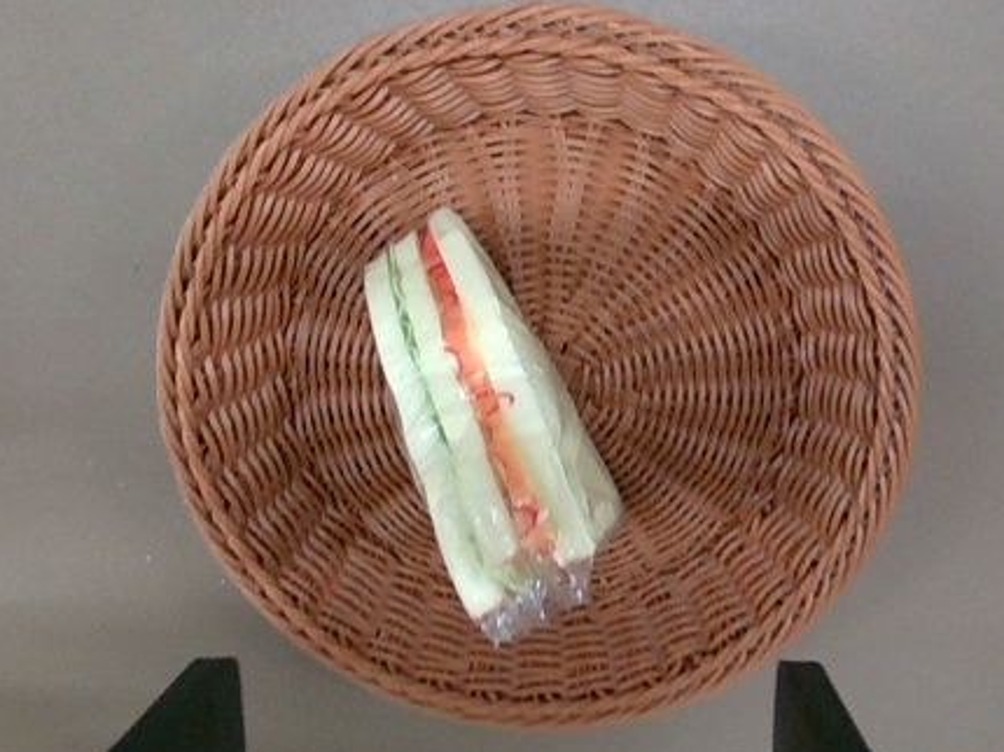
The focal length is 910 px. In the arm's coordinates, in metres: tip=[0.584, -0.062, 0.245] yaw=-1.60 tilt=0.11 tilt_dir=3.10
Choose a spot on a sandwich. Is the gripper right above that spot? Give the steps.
Sandwich: at (486, 407)
Where the gripper would land: (544, 420)
Offset right in the picture: about -0.020 m
Offset up in the picture: about 0.003 m
Picture right, in the arm's axes = (cos(yaw), sin(yaw)) = (cos(-1.60), sin(-1.60)) = (-0.029, -1.000)
Picture up, in the arm's axes = (-sin(yaw), cos(yaw)) = (1.000, -0.029)
Move = offset right * picture right + offset up * picture up = -0.020 * (-0.029, -1.000) + 0.003 * (1.000, -0.029) = (0.004, 0.020) m
Goal = tip + move = (0.584, -0.062) + (0.004, 0.020) = (0.588, -0.042) m
Distance to move = sqrt(0.004^2 + 0.020^2) = 0.02040 m
Lined up (within 0.02 m)? 0.02040 >= 0.02, so no
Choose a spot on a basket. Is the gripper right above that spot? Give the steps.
Basket: at (764, 349)
Where the gripper would land: (544, 420)
Offset right in the picture: about 0.090 m
Offset up in the picture: about 0.005 m
Picture right, in the arm's axes = (cos(yaw), sin(yaw)) = (cos(-1.60), sin(-1.60)) = (-0.029, -1.000)
Picture up, in the arm's axes = (-sin(yaw), cos(yaw)) = (1.000, -0.029)
Move = offset right * picture right + offset up * picture up = 0.090 * (-0.029, -1.000) + 0.005 * (1.000, -0.029) = (0.002, -0.090) m
Goal = tip + move = (0.584, -0.062) + (0.002, -0.090) = (0.586, -0.152) m
Distance to move = sqrt(0.002^2 + (-0.090)^2) = 0.090 m
Lined up (within 0.02 m)? 0.090 >= 0.02, so no
